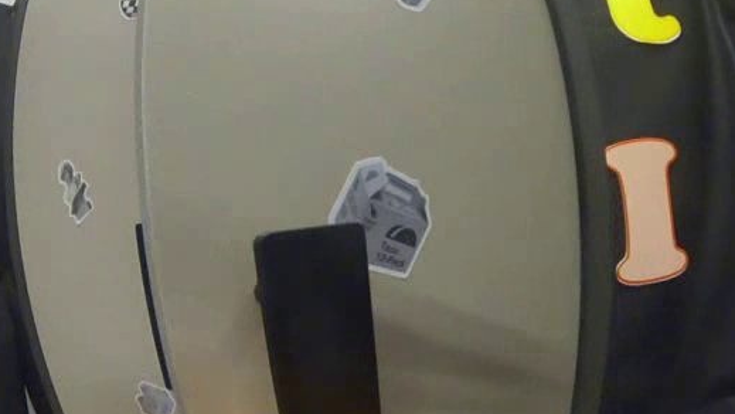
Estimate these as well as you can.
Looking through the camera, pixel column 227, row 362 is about 13.9 centimetres away.
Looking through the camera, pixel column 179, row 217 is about 14.1 centimetres away.
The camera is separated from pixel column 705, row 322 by 36.4 centimetres.
